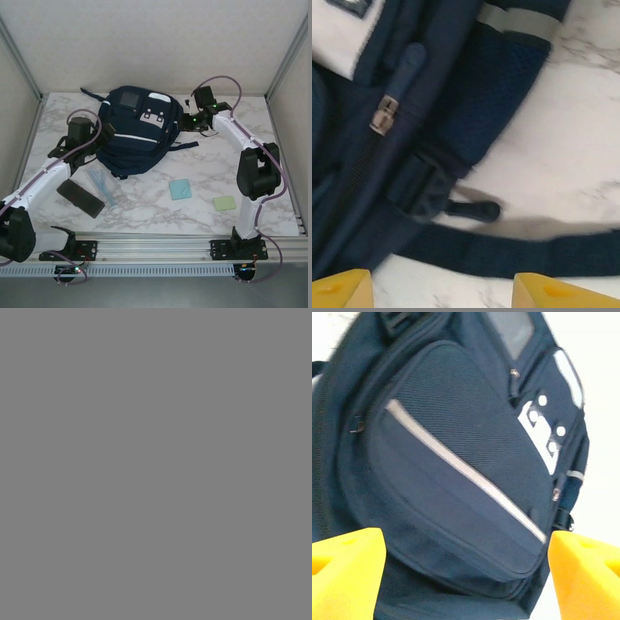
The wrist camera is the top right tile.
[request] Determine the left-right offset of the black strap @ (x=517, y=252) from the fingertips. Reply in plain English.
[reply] Around 4.0 cm right.
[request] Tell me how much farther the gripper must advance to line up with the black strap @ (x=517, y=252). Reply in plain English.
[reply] Roughly 9.0 cm.
